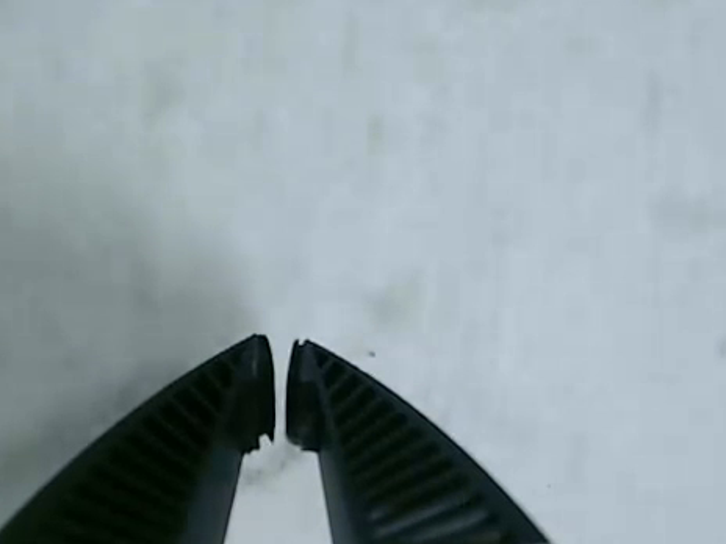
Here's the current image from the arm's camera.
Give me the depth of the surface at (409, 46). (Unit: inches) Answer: Somewhere near 6.7 inches.
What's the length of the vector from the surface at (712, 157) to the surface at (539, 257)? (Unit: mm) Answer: About 62 millimetres.
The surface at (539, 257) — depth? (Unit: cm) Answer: The surface at (539, 257) sits about 18.4 centimetres away.
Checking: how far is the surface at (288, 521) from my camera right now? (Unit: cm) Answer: Close to 16.0 centimetres.
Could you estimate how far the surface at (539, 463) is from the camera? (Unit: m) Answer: The depth is 0.182 metres.
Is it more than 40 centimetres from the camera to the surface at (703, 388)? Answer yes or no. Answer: No.
